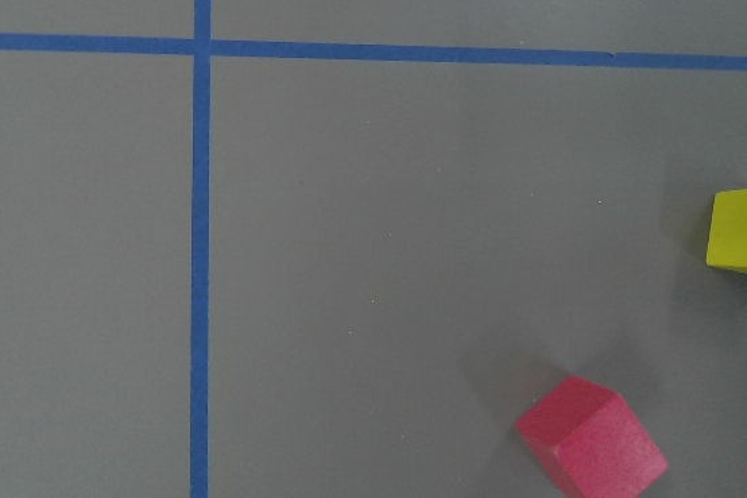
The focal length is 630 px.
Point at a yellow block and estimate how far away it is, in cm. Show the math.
Pixel: (727, 240)
Opposite edges: (726, 192), (726, 269)
Apparent size = 269 − 192 = 77 px
Real size ≈ 5.0 cm
Depth = focal length × real size ÷ apparent size = 630 × 5.0 ÷ 77 = 40.9 cm
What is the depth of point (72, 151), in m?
0.358
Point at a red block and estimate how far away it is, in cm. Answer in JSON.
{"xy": [583, 431], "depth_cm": 33.5}
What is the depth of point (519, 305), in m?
0.387
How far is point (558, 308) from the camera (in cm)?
39.0
